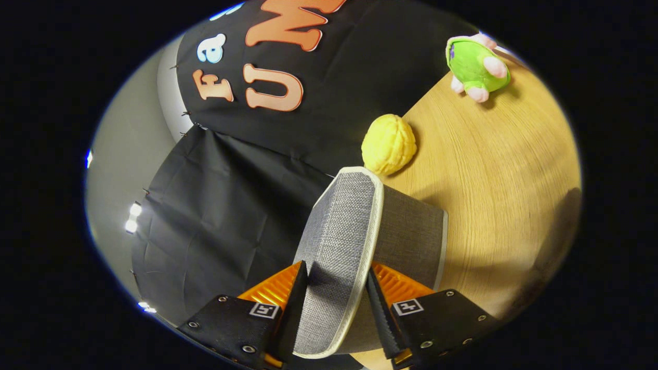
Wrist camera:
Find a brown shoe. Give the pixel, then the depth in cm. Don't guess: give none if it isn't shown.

none

